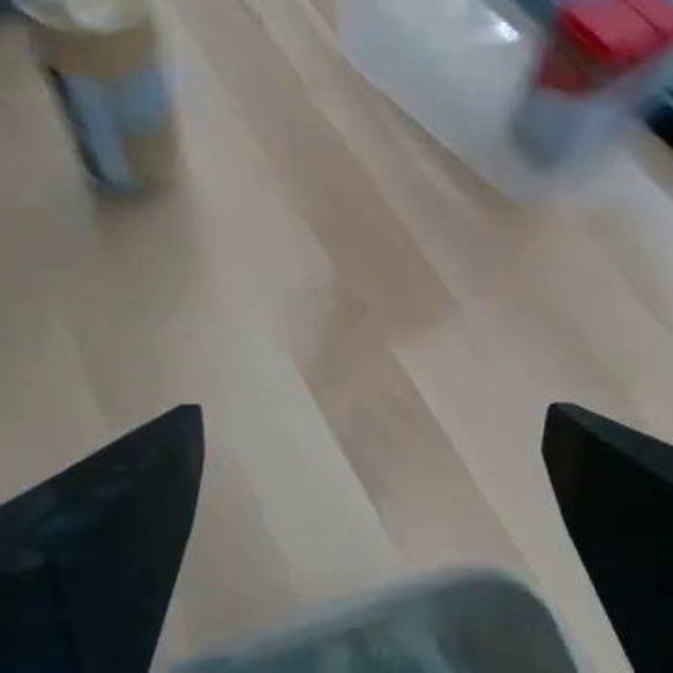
Looking through the back of a transparency of this image, is the cylinder seen at (103, 94) on the right or left of the red block seen at (584, 73)? right
Suppose the red block seen at (584, 73) leans over sideways onto the cylinder seen at (103, 94). Which side of the red block seen at (584, 73) should be propped, left or right, camera's view? left
